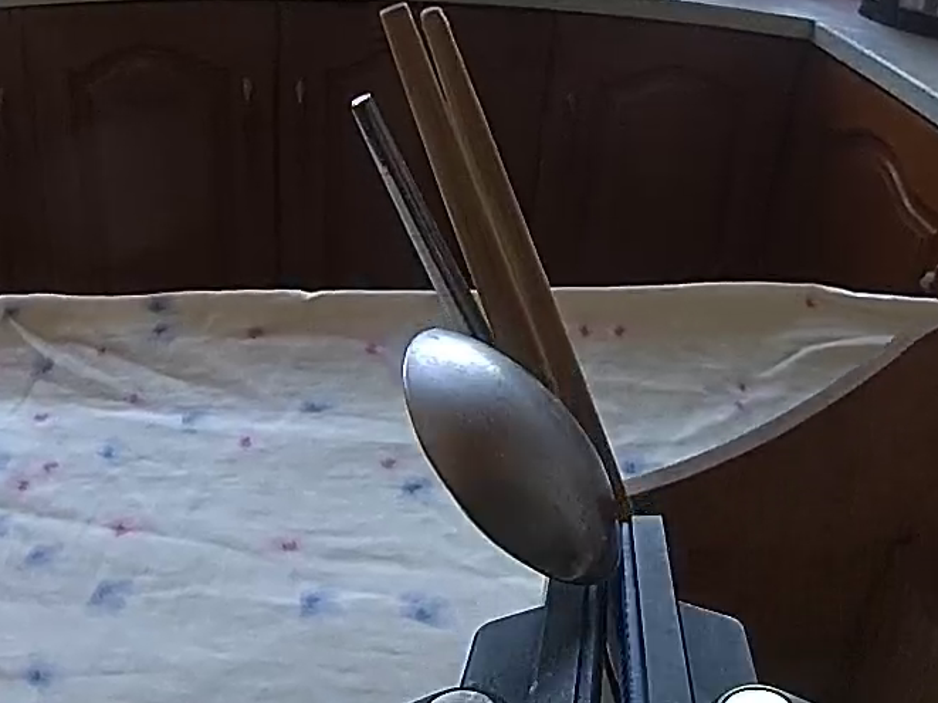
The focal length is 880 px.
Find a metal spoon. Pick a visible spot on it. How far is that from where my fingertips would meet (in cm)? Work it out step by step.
Where the fingertips would meet: pixel (596, 548), depth ≈ 13.1 cm
Metal spoon: pixel (511, 455), depth ≈ 10.0 cm
Ahead = object depth - fingertip depth = 10.0 - 13.1 = -3.1 cm
Right of the fingertips ≈ -1.0 cm
Down from the fingertips ≈ -1.9 cm
Distance = √(ahead² + right² + down²) = √((-3.1)² + (-1.0)² + (-1.9)²) = 3.8 cm
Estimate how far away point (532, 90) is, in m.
1.119
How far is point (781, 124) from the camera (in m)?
1.214
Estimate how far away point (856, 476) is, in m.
0.158
